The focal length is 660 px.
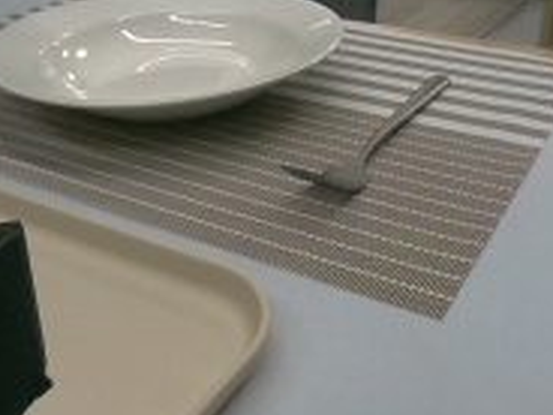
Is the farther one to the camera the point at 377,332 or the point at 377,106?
the point at 377,106

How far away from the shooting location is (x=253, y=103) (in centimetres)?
40.4

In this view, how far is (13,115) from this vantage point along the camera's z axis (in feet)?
1.315

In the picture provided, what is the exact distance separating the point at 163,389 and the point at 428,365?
8.6 cm

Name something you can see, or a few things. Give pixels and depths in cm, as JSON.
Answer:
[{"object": "fork", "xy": [407, 109], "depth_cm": 38.0}]

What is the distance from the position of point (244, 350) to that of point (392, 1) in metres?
3.133

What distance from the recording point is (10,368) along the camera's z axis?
81mm

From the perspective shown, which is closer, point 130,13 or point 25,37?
point 25,37

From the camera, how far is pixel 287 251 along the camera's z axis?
10.66 inches

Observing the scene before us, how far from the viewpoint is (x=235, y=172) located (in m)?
0.329

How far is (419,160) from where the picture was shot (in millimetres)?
334

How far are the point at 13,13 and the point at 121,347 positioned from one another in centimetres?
45.4

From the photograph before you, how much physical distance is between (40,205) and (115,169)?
5.9cm

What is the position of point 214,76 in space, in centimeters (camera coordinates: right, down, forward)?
(-3.8, -8.2, 42.5)

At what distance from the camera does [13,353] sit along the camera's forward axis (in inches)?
3.25

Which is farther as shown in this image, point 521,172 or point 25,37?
point 25,37

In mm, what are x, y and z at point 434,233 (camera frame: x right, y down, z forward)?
(68, 11, 277)

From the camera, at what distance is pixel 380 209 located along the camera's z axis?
296 mm
